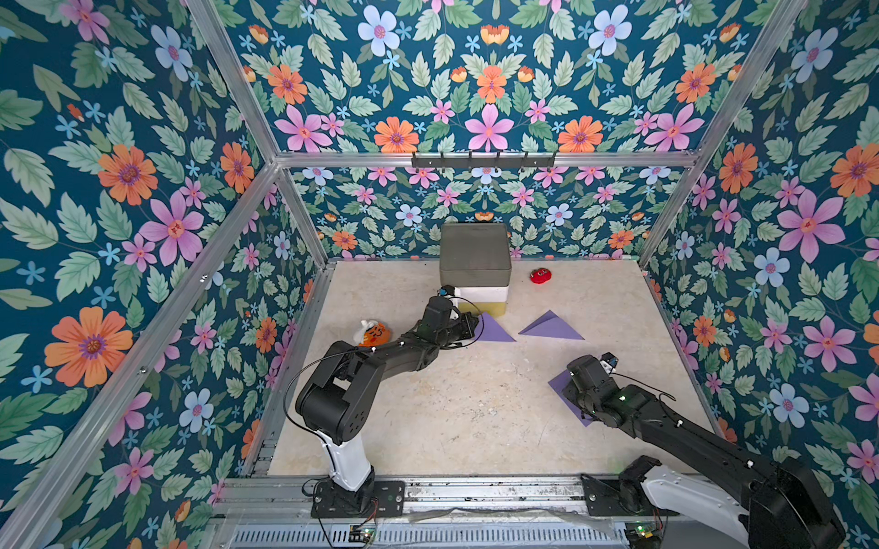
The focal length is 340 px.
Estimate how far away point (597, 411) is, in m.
0.64
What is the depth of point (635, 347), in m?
1.00
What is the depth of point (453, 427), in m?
0.86
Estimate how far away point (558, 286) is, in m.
1.16
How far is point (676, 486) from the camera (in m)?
0.58
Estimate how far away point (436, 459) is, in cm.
81.3
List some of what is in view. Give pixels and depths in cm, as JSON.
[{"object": "small red toy", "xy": [542, 275], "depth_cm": 114.1}, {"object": "white ventilation grille", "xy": [567, 536], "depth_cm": 71.2}]
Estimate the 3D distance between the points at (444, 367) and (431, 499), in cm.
32.1
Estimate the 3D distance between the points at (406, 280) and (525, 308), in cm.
42.0
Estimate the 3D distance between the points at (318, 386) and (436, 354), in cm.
30.7
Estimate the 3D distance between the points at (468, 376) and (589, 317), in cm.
43.6
